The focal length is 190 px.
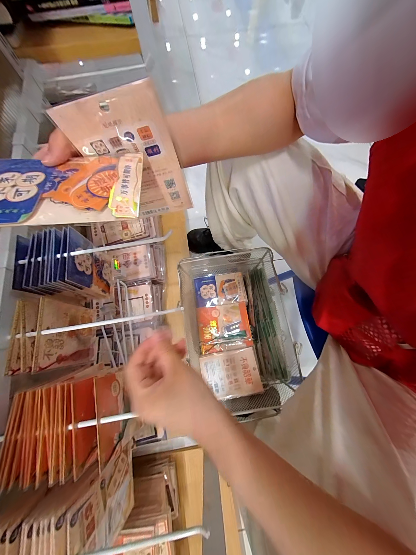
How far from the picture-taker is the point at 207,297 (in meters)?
0.548

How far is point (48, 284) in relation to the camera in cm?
27.8

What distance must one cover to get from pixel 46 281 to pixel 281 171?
39.2 cm

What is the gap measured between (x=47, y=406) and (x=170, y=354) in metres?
0.184

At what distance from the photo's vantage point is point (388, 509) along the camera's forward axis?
187mm

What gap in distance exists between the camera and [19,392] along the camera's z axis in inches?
9.34

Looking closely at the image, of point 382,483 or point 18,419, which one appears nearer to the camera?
point 382,483

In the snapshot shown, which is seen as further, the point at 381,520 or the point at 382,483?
the point at 382,483

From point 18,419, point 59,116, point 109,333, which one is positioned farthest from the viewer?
point 109,333

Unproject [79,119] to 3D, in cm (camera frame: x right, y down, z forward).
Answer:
(-10.9, -13.3, 16.0)

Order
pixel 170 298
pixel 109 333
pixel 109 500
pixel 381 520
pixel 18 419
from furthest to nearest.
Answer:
1. pixel 170 298
2. pixel 109 333
3. pixel 109 500
4. pixel 18 419
5. pixel 381 520

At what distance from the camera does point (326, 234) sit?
33.6 cm

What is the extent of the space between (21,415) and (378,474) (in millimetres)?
421

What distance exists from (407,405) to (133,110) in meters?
0.471

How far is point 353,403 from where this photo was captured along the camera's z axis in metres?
0.270

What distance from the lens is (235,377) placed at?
0.455 meters

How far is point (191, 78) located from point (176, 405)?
1.761 m

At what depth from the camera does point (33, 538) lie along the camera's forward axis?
20.2 centimetres

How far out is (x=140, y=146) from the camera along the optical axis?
7.50 inches

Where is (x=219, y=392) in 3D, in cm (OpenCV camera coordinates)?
(2.7, 26.8, 44.0)

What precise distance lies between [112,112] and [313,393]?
0.447 metres

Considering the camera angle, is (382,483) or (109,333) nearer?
(382,483)

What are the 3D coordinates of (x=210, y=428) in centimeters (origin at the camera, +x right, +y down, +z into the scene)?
(0.2, 13.7, 17.3)
